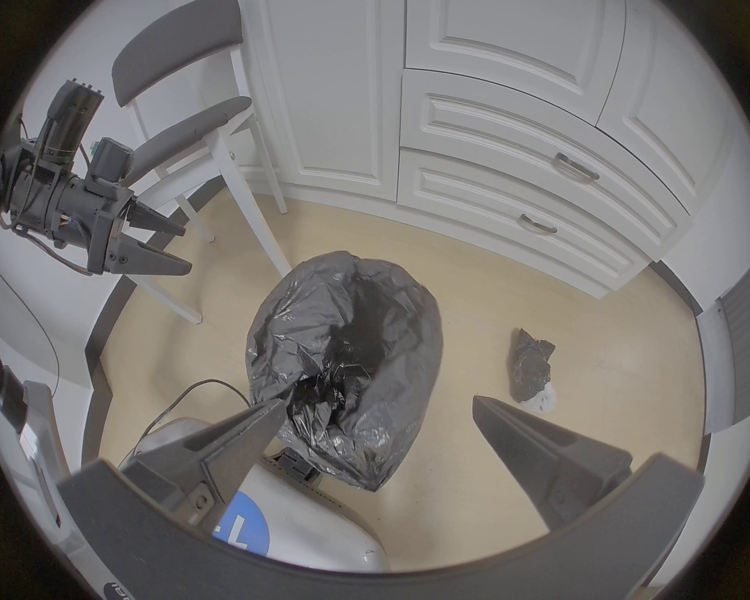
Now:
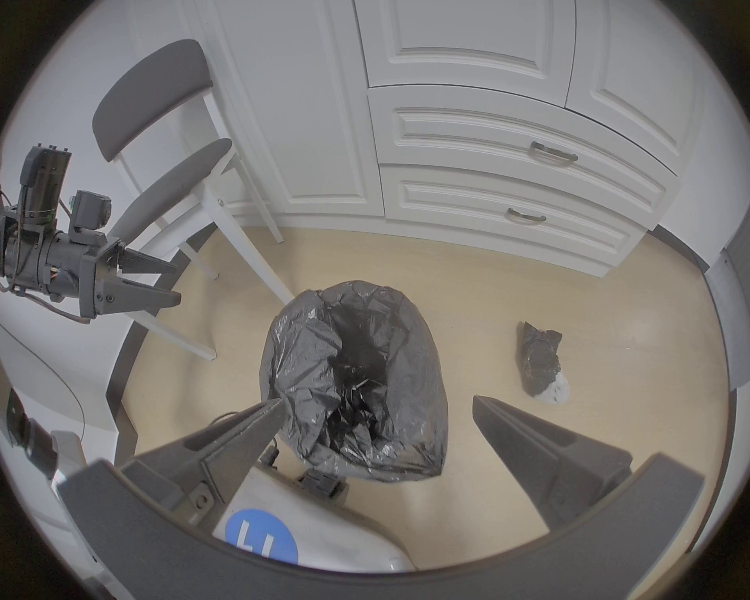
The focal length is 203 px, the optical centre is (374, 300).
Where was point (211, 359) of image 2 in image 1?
[196, 324]
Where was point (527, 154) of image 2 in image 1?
[551, 164]
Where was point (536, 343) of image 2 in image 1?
[530, 350]
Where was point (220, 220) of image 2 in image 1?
[229, 176]
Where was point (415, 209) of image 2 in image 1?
[428, 199]
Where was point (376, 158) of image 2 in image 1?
[399, 140]
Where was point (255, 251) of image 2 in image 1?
[260, 213]
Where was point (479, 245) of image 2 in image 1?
[485, 247]
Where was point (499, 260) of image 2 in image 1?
[503, 264]
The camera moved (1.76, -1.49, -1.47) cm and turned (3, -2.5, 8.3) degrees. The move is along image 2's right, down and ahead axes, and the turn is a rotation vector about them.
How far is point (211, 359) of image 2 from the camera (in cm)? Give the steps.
In image 1: (196, 324)
Lens distortion: too large to triangulate
Estimated depth ≈ 52.6 cm
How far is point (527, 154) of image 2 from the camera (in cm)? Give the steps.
In image 1: (551, 164)
Lens distortion: too large to triangulate
Estimated depth ≈ 30.7 cm
